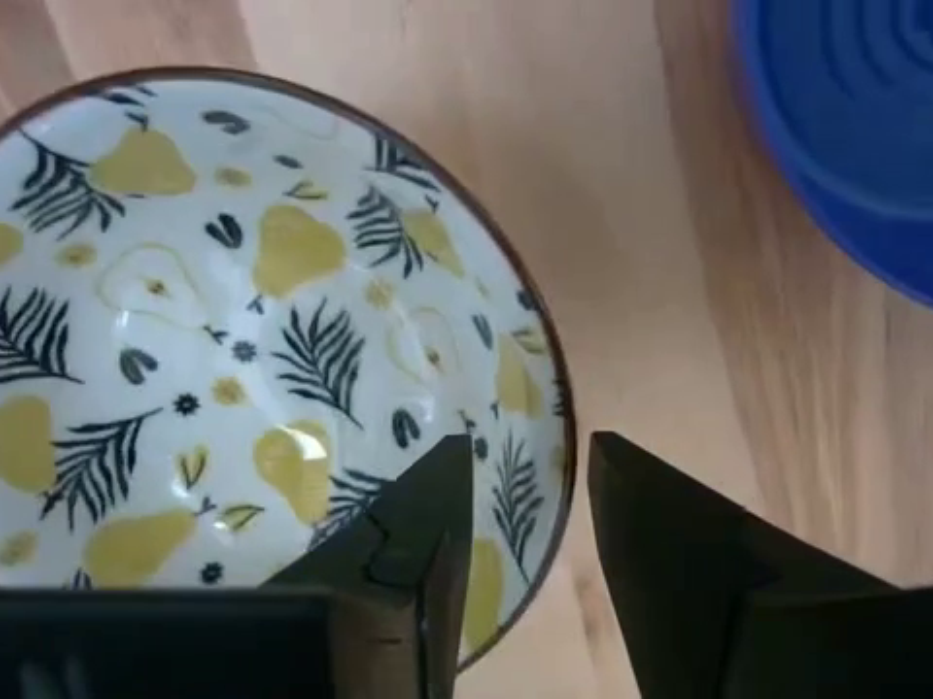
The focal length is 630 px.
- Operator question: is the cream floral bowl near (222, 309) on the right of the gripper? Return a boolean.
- False
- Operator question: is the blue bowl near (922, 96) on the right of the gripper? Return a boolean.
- True
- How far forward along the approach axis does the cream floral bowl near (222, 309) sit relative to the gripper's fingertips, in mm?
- 44 millimeters.
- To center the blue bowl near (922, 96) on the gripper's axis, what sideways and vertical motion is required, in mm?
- Right: 84 millimeters, up: 62 millimeters.
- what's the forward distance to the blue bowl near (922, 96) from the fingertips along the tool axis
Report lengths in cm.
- 4.8 centimeters.
